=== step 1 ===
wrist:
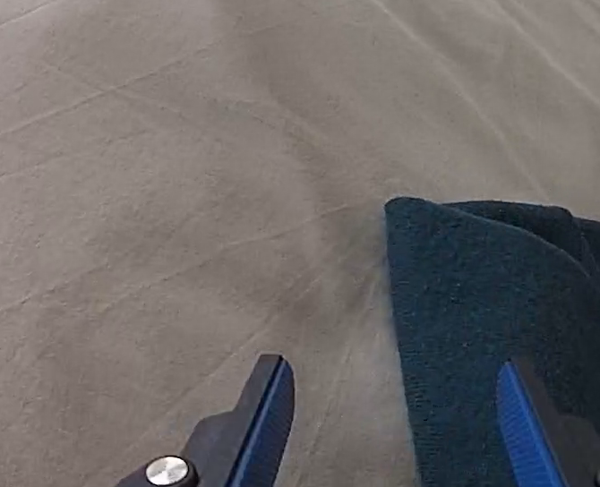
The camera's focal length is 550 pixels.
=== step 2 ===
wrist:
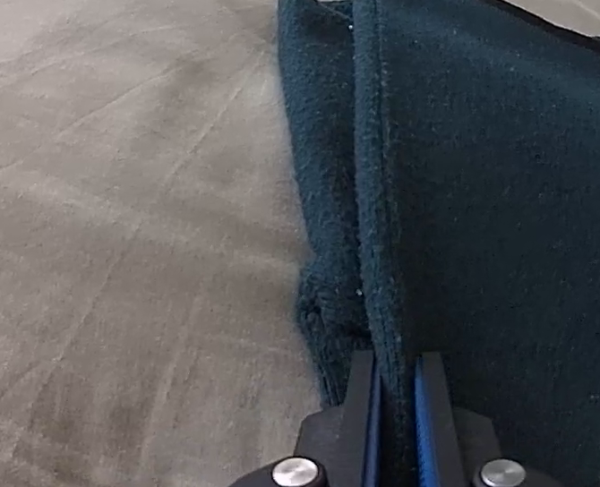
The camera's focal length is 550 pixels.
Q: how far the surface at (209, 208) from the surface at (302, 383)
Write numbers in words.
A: Fifty-four millimetres
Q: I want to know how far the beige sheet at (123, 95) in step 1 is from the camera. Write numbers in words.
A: One hundred eighty millimetres
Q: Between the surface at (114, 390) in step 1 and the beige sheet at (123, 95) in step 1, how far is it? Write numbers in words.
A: One hundred two millimetres
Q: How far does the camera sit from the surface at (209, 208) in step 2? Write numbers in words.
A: One hundred forty-nine millimetres
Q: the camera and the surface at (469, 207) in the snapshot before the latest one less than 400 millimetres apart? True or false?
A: True
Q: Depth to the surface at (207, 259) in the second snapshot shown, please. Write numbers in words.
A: One hundred forty millimetres
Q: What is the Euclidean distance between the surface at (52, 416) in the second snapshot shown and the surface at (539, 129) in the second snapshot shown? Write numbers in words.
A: One hundred seventy-seven millimetres
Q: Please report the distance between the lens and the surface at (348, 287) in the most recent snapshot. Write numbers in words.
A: One hundred thirty millimetres
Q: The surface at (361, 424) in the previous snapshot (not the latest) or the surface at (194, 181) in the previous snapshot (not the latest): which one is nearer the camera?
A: The surface at (361, 424) in the previous snapshot (not the latest)
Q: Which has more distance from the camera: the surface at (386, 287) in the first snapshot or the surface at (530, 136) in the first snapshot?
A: The surface at (530, 136) in the first snapshot
